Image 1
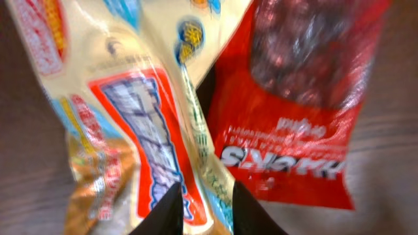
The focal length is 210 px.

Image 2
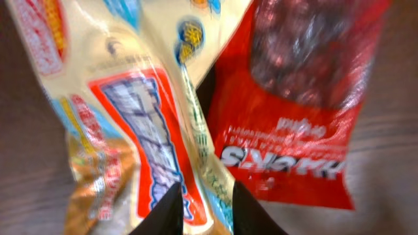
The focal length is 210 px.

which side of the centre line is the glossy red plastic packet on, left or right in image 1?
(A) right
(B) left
A
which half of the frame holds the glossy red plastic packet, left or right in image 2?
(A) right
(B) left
A
